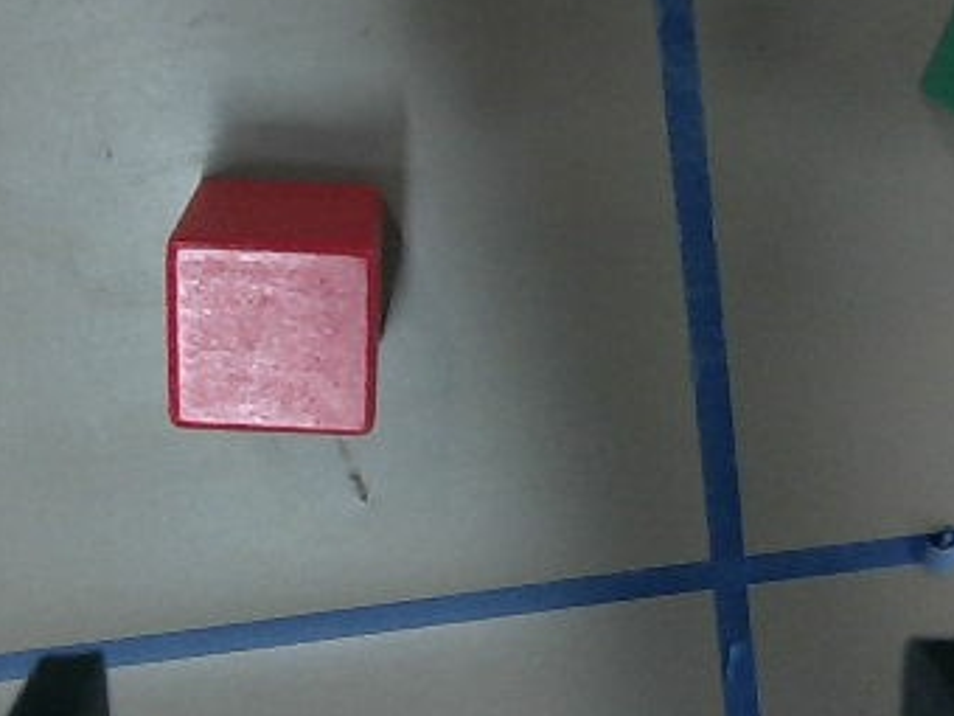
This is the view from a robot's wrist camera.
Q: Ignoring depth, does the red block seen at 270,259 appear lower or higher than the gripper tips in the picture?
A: Higher.
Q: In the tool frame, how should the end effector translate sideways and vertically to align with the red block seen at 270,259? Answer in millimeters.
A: 42 millimeters left, 30 millimeters up.
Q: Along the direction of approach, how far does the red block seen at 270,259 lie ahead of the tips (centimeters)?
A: 14.1 centimeters.
